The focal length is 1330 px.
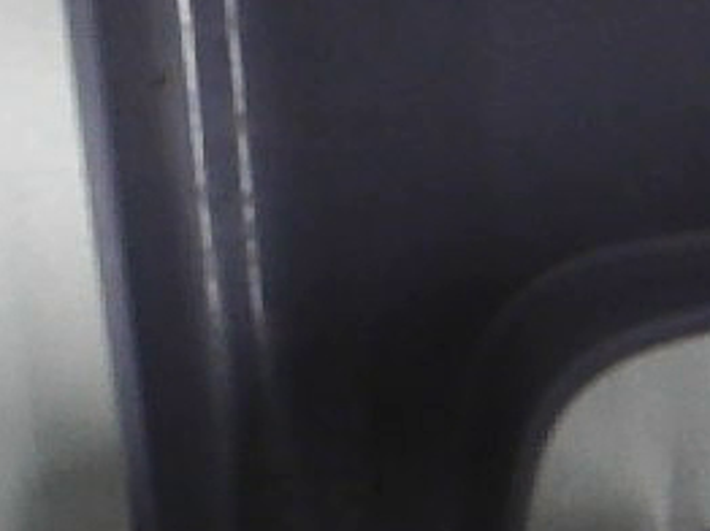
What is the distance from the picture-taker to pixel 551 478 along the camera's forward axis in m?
0.130

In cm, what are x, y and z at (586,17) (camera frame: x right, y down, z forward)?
(2.1, -2.2, 12.0)

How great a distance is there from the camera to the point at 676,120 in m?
0.122

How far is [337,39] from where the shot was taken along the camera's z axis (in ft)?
0.393

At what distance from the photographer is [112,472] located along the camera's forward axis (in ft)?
0.423

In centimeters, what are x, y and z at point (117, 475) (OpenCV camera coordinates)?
(-2.3, 2.0, 12.9)

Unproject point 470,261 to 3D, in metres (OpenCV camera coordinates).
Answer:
(0.011, 0.000, 0.124)

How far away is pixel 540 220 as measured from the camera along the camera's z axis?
0.404 ft

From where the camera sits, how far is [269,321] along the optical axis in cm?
12.3

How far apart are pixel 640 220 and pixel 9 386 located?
0.201 feet

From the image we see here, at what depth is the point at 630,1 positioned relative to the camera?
120 millimetres

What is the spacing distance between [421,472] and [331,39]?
4.1cm

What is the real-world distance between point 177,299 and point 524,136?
0.115 feet

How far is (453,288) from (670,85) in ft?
0.088

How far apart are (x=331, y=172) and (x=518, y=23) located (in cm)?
2.1

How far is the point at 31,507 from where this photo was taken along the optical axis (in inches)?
5.09

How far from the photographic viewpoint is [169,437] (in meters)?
0.126
